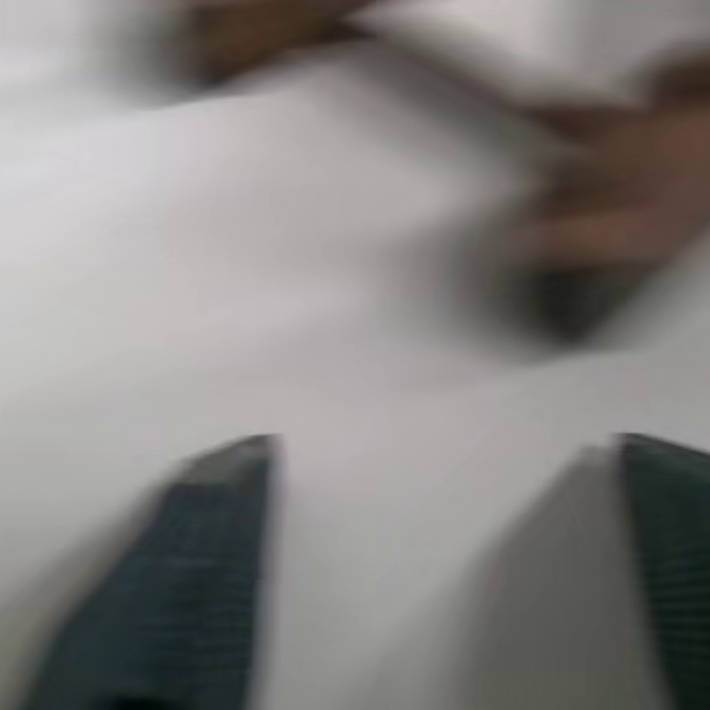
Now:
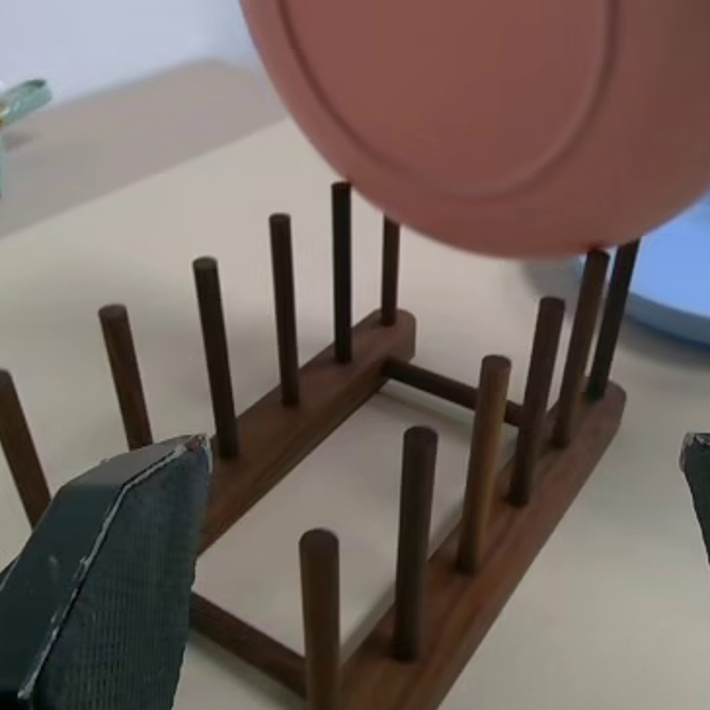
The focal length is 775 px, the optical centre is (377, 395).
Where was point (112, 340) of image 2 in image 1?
out of view
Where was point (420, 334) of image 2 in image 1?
out of view
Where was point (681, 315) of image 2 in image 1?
out of view
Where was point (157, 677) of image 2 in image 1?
on the gripper
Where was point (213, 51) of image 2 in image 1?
out of view
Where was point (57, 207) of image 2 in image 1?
out of view
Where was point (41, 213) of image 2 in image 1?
out of view
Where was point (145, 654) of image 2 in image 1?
on the gripper
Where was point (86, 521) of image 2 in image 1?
on the gripper
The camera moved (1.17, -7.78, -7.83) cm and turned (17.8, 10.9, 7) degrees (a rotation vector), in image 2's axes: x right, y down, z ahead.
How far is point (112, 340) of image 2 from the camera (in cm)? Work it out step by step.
In image 1: out of view, so can't triangulate
Depth ≈ 21.1 cm
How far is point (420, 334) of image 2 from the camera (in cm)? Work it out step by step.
In image 1: out of view, so can't triangulate
Depth ≈ 37.3 cm
